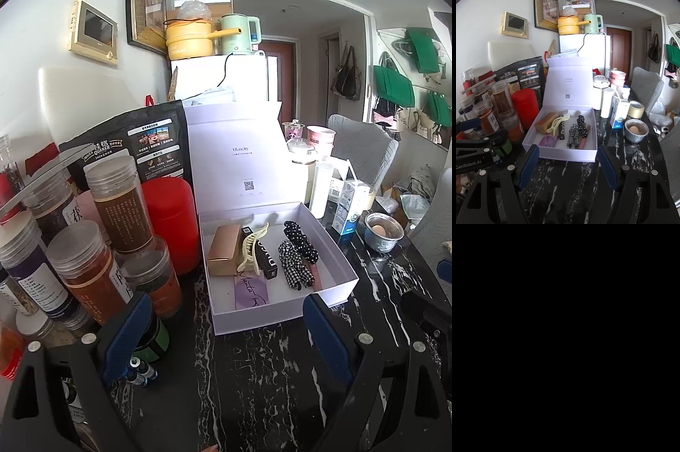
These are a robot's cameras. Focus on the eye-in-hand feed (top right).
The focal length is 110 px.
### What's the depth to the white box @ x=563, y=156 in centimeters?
29.1 cm

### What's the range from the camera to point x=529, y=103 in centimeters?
37.3 cm

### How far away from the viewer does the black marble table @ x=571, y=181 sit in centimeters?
24.5 cm

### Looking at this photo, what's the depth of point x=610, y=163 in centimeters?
8.2 cm

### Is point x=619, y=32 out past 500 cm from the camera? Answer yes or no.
no

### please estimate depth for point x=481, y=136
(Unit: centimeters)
27.6 cm

